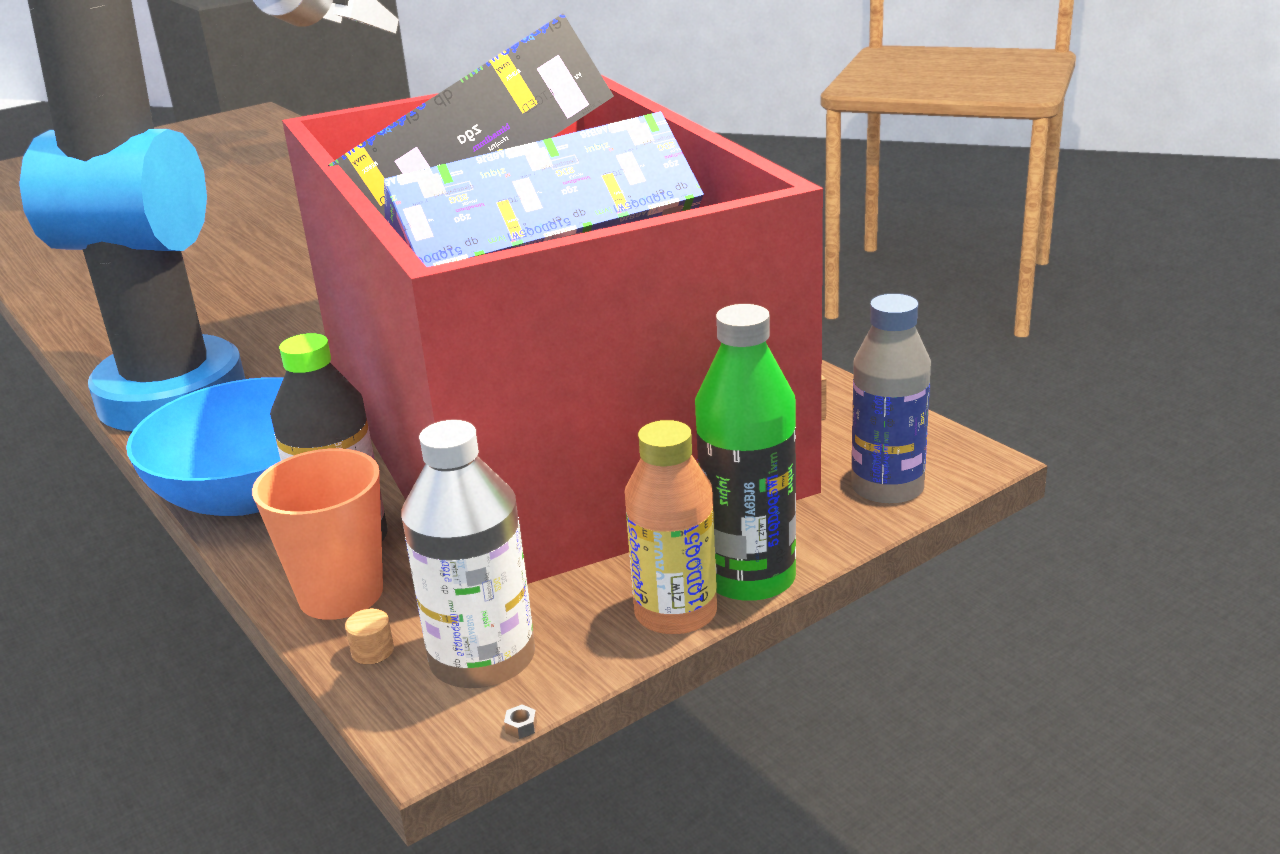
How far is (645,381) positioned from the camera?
79.1cm

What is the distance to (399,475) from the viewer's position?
91.4 centimetres

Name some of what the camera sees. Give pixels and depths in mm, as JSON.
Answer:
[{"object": "bowl", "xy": [209, 446], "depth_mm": 970}]

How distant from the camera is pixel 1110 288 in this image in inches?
105.61

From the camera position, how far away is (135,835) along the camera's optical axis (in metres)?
1.51

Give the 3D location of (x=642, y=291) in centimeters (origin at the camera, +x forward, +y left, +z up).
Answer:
(76.2, -0.1, 8.1)

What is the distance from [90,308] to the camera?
1271mm

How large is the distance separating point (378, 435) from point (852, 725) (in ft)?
2.83

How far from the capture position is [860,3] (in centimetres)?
351.3

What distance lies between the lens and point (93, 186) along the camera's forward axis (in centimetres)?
94.5

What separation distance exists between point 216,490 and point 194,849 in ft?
2.63

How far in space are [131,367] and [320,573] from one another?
360 millimetres

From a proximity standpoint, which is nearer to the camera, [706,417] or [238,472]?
[706,417]

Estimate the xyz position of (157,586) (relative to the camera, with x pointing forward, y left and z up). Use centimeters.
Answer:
(195.1, 73.5, -24.3)

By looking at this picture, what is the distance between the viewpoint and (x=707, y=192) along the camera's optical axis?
2.979 ft

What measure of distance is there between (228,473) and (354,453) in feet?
0.66

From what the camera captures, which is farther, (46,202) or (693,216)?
(46,202)

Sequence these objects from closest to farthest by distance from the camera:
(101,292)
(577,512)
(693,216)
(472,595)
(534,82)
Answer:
(472,595) < (693,216) < (577,512) < (534,82) < (101,292)
